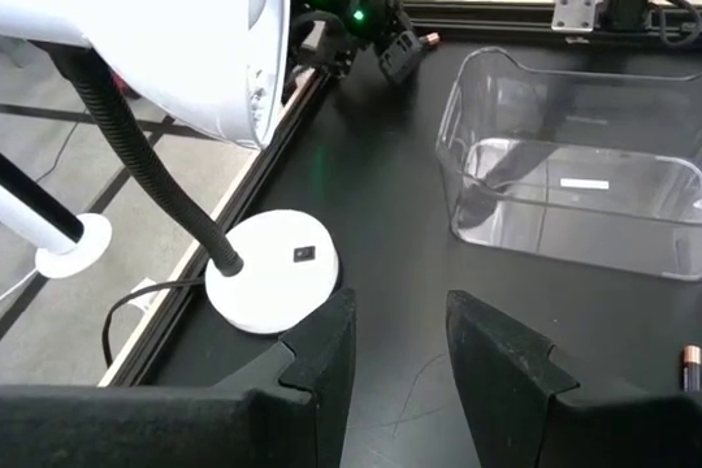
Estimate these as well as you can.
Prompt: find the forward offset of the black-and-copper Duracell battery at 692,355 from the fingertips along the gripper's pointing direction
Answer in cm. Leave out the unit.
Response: 17.6

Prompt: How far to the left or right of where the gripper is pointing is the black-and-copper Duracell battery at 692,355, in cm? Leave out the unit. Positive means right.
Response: 24.2

